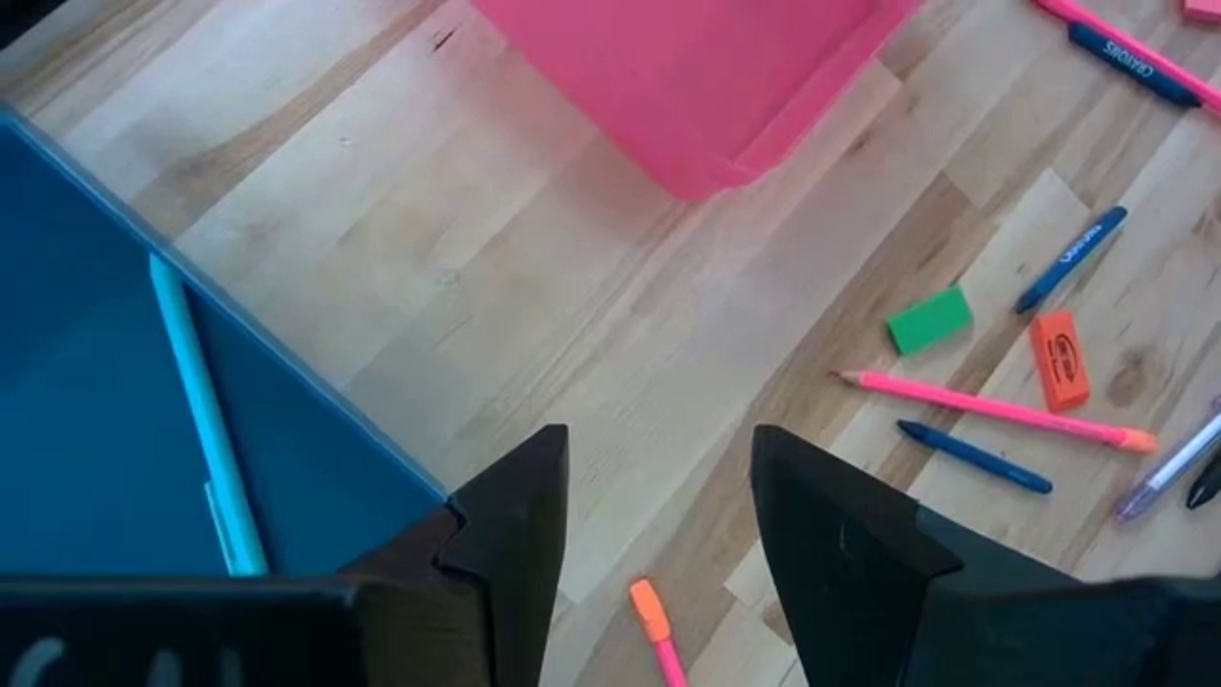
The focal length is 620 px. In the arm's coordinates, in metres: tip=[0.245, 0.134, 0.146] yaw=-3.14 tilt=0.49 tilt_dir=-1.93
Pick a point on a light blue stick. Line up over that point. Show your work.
Light blue stick: pixel (226, 493)
Spot straight below the gripper: (571, 434)
Error right in the image ≈ -0.133 m
Error up in the image ≈ -0.021 m
Image right, in the arm's axes = (cos(yaw), sin(yaw)) = (cos(-3.14), sin(-3.14)) = (-1.000, -0.002)
Image up, in the arm's axes = (-sin(yaw), cos(yaw)) = (0.002, -1.000)
Move = error right × image right + error up × image up = -0.133 × (-1.000, -0.002) + (-0.021) × (0.002, -1.000) = (0.133, 0.021) m
New position = tip + move = (0.245, 0.134) + (0.133, 0.021) = (0.378, 0.155) m
Length of the move = √(0.133² + 0.021²) = 0.135 m
Already lined up (within 0.02 m)? 0.135 ≥ 0.02, so no
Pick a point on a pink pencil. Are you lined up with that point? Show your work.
Pink pencil: pixel (1134, 439)
Spot straight below the gripper: (571, 434)
Error right in the image ≈ 0.288 m
Error up in the image ≈ -0.005 m
Image right, in the arm's axes = (cos(yaw), sin(yaw)) = (cos(-3.14), sin(-3.14)) = (-1.000, -0.002)
Image up, in the arm's axes = (-sin(yaw), cos(yaw)) = (0.002, -1.000)
Move = error right × image right + error up × image up = 0.288 × (-1.000, -0.002) + (-0.005) × (0.002, -1.000) = (-0.288, 0.004) m
New position = tip + move = (0.245, 0.134) + (-0.288, 0.004) = (-0.043, 0.138) m
Length of the move = √((-0.288)² + 0.004²) = 0.288 m
Lined up (within 0.02 m)? 0.288 ≥ 0.02, so no
